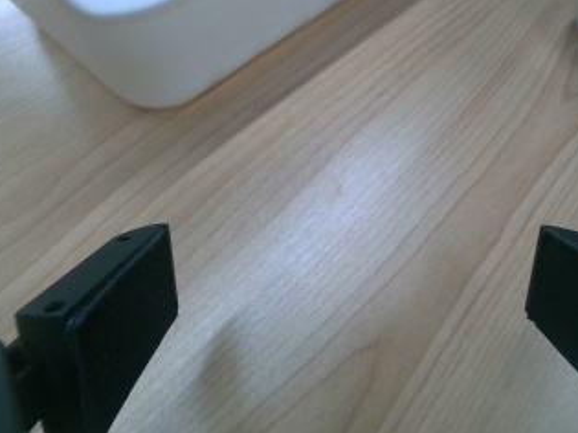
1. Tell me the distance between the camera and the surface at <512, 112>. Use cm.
The surface at <512, 112> appears at a camera distance of 16.3 cm.
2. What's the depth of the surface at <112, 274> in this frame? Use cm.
The distance between the lens and the surface at <112, 274> is 7.2 cm.
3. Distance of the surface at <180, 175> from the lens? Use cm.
The depth at the surface at <180, 175> is 15.6 cm.
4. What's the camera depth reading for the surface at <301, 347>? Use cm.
The depth of the surface at <301, 347> is 12.2 cm.
